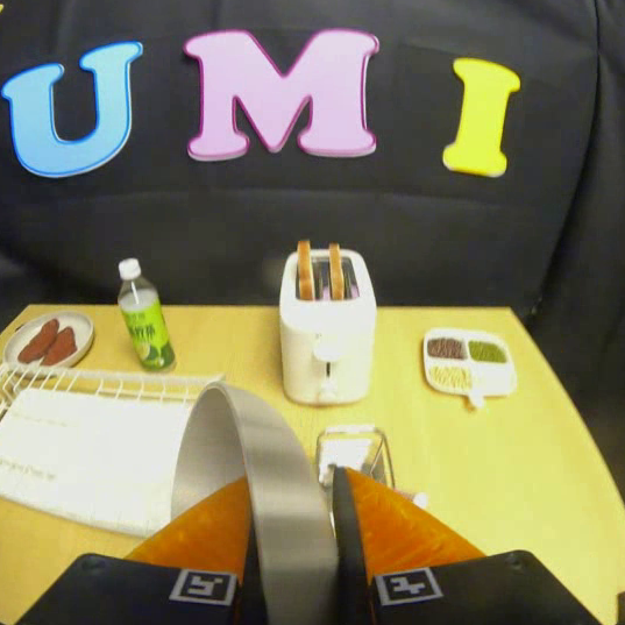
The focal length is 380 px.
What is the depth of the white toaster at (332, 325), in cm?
45.5
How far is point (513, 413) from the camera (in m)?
0.485
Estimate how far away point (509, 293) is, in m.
0.887
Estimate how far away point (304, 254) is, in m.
0.508
